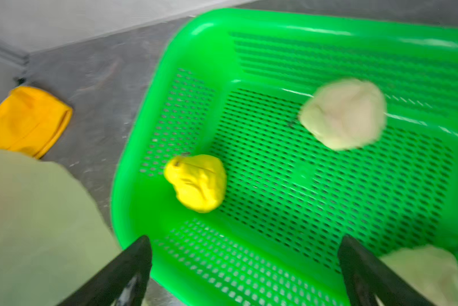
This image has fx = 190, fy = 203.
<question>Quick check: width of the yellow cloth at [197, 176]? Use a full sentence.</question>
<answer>The estimated width of the yellow cloth at [197, 176] is 2.6in.</answer>
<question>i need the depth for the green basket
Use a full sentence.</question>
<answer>The green basket is at a depth of 8.0in.</answer>
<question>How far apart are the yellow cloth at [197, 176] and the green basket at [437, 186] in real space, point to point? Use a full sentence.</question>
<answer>The actual distance between the yellow cloth at [197, 176] and the green basket at [437, 186] is close to 10.4in.</answer>
